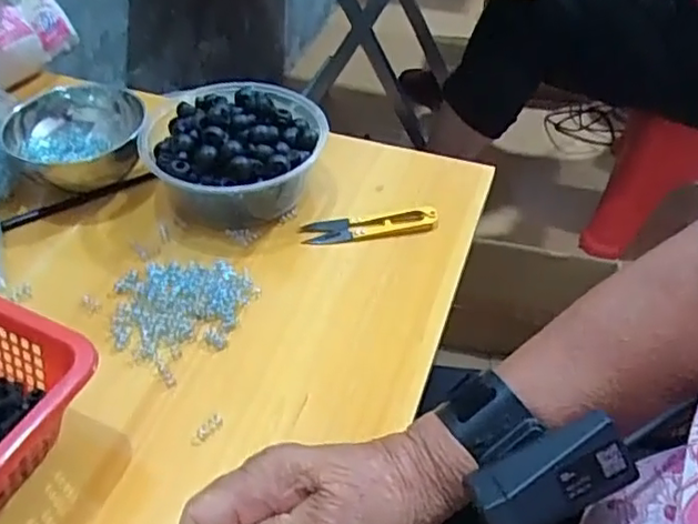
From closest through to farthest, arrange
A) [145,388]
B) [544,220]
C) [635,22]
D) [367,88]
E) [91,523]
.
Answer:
[91,523] < [145,388] < [635,22] < [544,220] < [367,88]

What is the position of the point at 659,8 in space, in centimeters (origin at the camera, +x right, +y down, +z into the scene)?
(42.7, -34.9, 91.8)

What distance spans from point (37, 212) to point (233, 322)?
196 mm

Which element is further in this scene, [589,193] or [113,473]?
[589,193]

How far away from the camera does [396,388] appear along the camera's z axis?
0.425 metres

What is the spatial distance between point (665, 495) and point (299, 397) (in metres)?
0.214

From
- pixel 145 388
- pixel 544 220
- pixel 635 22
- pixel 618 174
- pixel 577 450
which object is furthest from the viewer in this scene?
pixel 544 220

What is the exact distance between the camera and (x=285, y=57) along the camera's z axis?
1562mm

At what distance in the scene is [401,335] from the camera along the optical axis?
0.454m

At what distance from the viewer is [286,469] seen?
0.309 m

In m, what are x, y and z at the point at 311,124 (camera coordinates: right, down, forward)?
(-0.030, -0.111, 0.542)

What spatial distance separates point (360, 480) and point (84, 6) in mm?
855

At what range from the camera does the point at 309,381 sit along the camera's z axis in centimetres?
42.8

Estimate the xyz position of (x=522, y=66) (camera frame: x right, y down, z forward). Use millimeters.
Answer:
(265, -300, 1024)

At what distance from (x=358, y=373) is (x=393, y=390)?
2.5cm

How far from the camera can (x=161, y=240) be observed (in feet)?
1.698

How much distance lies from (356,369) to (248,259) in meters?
0.128

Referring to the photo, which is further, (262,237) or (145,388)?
(262,237)

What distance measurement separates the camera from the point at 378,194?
553 mm

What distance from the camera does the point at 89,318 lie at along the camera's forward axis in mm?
465

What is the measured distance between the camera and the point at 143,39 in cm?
103.3

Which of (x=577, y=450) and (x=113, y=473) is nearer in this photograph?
(x=577, y=450)

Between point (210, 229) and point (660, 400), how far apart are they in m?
0.340
